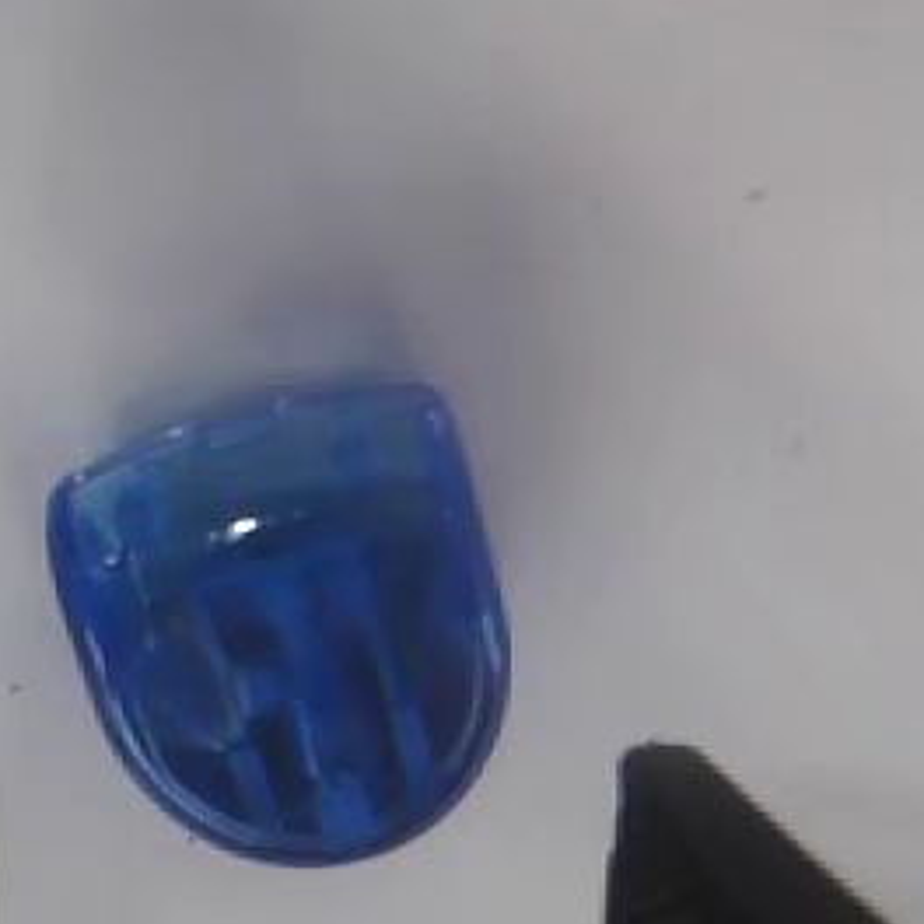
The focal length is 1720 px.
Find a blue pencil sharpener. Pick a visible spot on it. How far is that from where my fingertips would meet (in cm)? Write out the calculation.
Where the fingertips would meet: at (301, 872), depth ≈ 12.0 cm
Blue pencil sharpener: at (278, 589), depth ≈ 14.3 cm
Ahead = object depth - fingertip depth = 14.3 - 12.0 = 2.3 cm
Right of the fingertips ≈ -0.1 cm
Down from the fingertips ≈ -1.7 cm
Distance = sqrt(ahead^2 + right^2 + down^2) = sqrt(2.3^2 + (-0.1)^2 + (-1.7)^2) = 2.9 cm
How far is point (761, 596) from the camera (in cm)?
16.2
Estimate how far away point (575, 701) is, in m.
0.166
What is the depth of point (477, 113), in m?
0.146
